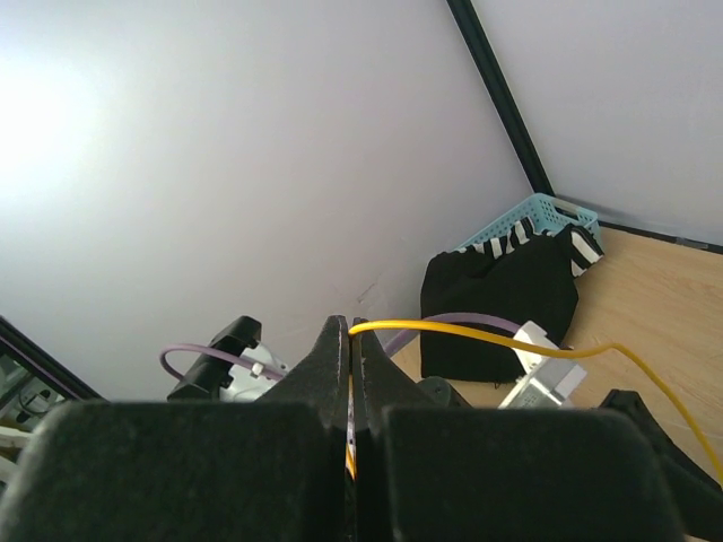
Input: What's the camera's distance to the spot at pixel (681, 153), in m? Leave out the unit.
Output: 0.687
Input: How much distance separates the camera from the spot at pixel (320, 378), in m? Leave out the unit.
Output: 0.090
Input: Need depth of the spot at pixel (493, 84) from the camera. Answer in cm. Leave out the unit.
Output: 92.5
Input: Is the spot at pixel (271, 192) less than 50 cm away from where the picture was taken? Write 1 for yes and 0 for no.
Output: 0
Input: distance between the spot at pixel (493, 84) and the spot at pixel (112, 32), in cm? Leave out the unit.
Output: 70.9
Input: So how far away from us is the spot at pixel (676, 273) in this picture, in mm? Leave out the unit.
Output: 726
